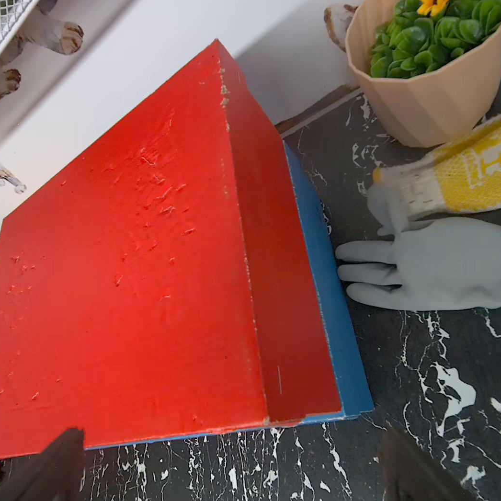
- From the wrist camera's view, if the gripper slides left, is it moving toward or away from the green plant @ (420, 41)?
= away from
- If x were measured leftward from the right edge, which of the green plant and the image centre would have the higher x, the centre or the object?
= the centre
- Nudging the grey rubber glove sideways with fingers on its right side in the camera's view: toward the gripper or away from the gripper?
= toward the gripper
